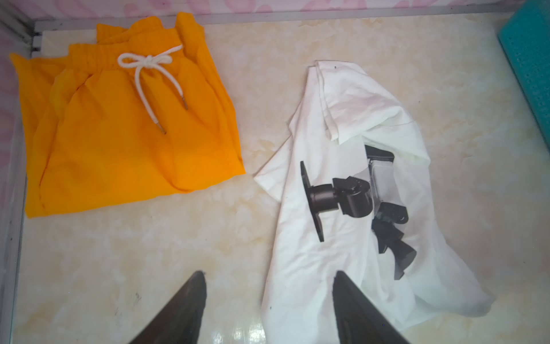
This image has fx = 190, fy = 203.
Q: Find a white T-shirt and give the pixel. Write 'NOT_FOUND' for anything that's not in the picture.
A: (342, 208)
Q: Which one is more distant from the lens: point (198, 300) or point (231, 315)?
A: Point (231, 315)
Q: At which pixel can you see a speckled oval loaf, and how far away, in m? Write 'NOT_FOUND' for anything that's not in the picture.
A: NOT_FOUND
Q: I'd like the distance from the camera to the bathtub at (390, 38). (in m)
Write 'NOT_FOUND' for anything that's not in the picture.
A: NOT_FOUND
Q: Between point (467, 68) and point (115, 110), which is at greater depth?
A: Point (467, 68)
